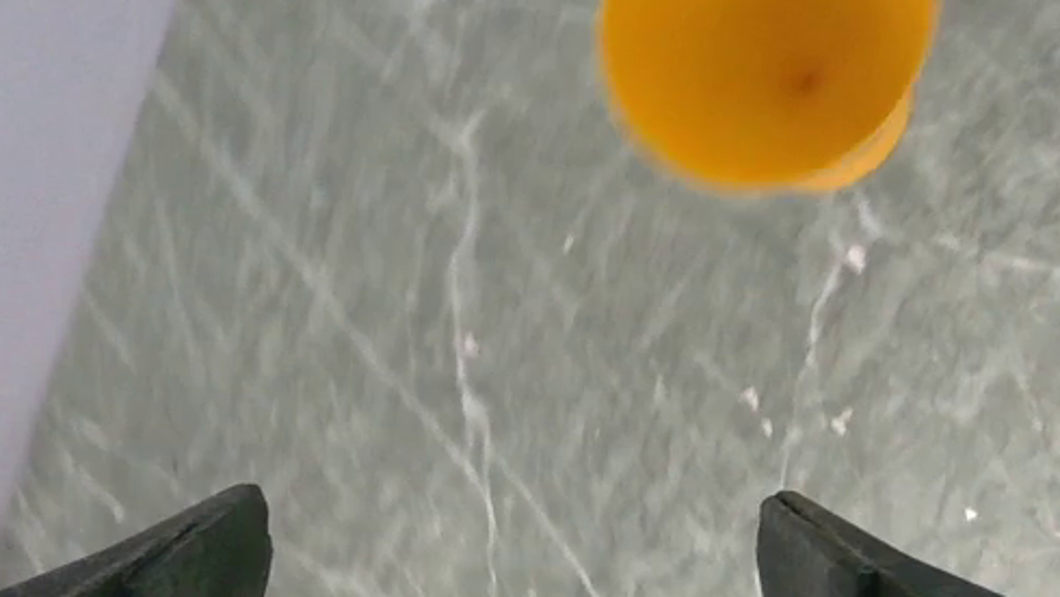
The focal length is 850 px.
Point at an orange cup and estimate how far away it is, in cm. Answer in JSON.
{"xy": [769, 20], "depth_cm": 21.2}
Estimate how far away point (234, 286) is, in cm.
50.1
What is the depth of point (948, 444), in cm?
36.7
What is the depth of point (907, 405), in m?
0.37
